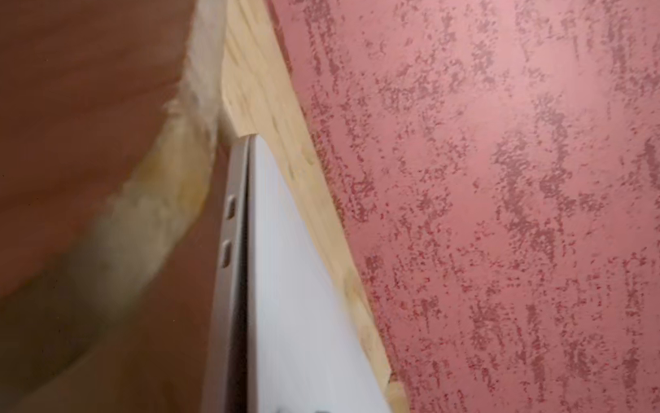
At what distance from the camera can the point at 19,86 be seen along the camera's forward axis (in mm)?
99

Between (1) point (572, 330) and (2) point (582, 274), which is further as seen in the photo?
(1) point (572, 330)

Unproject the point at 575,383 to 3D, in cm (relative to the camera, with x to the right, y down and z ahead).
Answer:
(22.5, 14.8, 54.3)

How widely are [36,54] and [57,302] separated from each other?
64 mm

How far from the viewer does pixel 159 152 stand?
74 mm

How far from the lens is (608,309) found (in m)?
0.497

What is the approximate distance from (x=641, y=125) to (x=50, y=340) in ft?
1.427

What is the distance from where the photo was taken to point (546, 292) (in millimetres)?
486

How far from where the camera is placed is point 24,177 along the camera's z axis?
7.7 cm

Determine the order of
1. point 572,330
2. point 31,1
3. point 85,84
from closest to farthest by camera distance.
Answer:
point 85,84, point 31,1, point 572,330

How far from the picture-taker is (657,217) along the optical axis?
17.71 inches

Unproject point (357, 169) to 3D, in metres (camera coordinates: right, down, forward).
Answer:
(0.020, -0.028, 0.418)

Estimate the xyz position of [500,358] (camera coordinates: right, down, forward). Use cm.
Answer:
(15.2, 12.4, 52.3)

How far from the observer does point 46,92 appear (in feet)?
0.309

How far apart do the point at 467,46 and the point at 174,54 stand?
1.037 feet

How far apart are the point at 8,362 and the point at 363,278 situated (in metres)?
0.415

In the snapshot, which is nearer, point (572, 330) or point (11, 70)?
point (11, 70)

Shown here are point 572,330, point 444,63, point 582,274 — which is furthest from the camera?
point 572,330

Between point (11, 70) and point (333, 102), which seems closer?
point (11, 70)

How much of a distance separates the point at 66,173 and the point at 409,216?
1.245ft

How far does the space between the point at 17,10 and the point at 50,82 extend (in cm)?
5.1

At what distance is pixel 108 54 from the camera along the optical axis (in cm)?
9.7

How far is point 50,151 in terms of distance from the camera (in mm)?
80
